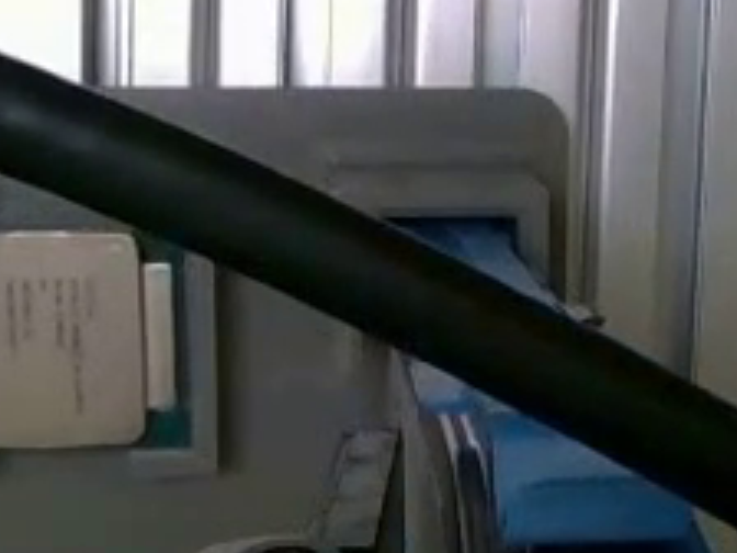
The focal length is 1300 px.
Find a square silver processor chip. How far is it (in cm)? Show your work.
Location: (37, 304)
Opposite edges: (38, 232), (46, 446)
Size in the image = sqrt((46 - 38)**2 + (446 - 232)**2) = 214 px
Physical size ~ 4.2 cm
Depth = focal length * physical size / size in the image = 1300 * 4.2 / 214 = 25.5 cm
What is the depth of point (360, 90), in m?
0.263
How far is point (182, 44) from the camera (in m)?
0.263
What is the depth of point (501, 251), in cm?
22.2
